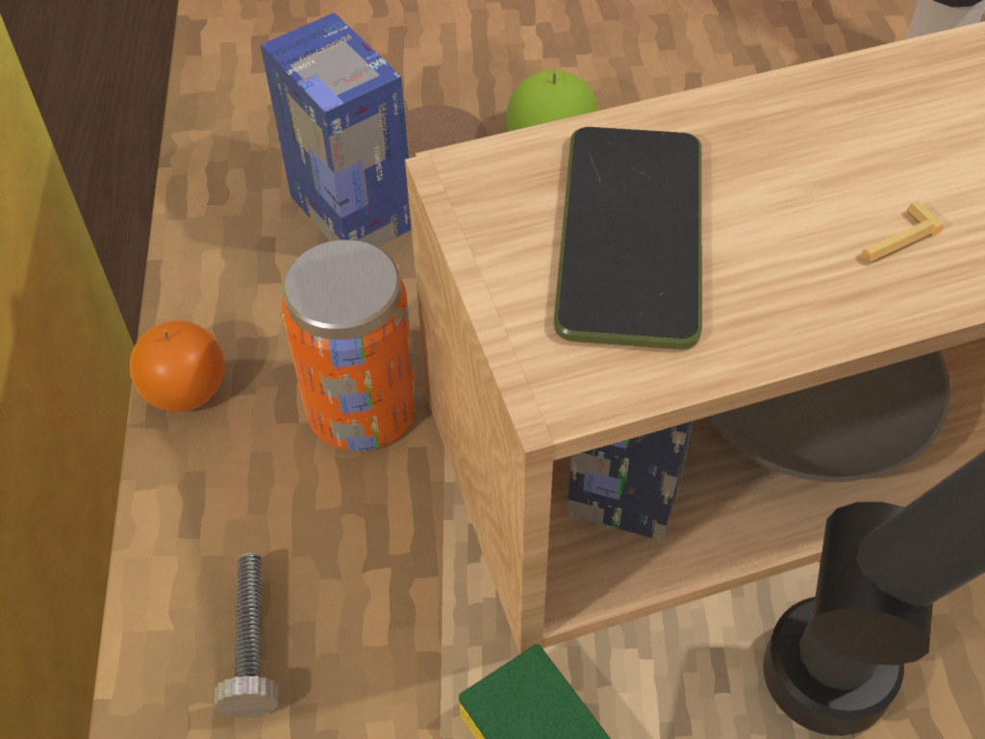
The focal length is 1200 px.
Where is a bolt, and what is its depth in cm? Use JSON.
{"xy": [246, 681], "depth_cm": 72.1}
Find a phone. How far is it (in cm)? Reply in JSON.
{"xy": [632, 240], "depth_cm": 64.8}
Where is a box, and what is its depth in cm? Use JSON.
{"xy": [340, 131], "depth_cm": 86.8}
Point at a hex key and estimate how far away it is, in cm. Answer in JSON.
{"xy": [907, 235], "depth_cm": 64.9}
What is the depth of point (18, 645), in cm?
120.4
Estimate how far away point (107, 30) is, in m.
2.607
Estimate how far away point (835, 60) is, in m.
0.749
